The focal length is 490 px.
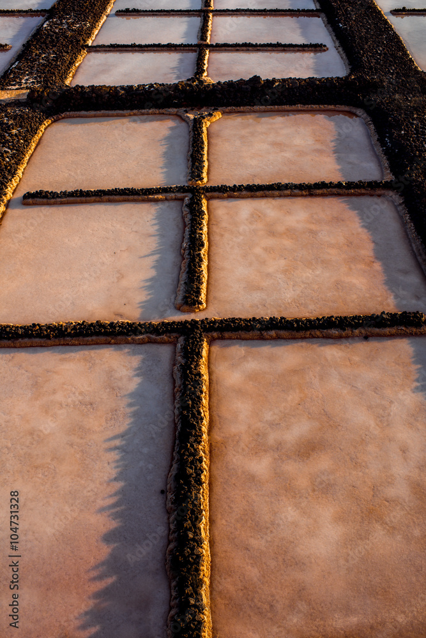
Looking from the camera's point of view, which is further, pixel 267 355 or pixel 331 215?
pixel 331 215

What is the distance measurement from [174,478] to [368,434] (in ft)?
8.92

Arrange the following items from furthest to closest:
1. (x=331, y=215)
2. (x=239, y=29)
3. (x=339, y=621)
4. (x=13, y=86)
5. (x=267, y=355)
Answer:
1. (x=239, y=29)
2. (x=13, y=86)
3. (x=331, y=215)
4. (x=267, y=355)
5. (x=339, y=621)

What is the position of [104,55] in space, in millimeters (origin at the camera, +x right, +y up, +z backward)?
(-3586, 8701, -16203)

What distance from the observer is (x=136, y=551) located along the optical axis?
5.79 metres

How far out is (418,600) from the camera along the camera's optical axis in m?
5.42

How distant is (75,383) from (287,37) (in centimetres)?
1508

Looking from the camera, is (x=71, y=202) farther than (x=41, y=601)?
Yes

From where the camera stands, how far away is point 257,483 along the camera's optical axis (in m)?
6.34

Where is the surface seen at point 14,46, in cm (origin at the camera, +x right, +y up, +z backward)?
(-684, 939, -1691)

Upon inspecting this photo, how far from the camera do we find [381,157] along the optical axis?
1167 cm

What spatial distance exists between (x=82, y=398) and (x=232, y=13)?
17.3 meters

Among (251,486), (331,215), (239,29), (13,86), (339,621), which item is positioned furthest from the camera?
(239,29)

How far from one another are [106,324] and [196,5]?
17045mm

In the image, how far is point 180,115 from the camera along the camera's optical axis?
1326 cm

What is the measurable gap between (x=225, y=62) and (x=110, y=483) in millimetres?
13859

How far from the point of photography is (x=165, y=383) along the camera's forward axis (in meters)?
7.43

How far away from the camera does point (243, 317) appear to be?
8266 mm

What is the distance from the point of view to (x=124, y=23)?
60.0ft

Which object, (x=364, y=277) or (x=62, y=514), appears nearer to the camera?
(x=62, y=514)

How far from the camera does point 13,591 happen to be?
5539mm

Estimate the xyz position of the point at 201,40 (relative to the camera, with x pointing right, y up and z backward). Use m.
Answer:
(-0.39, 9.48, -16.69)

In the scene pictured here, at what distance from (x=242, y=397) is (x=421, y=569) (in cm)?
306
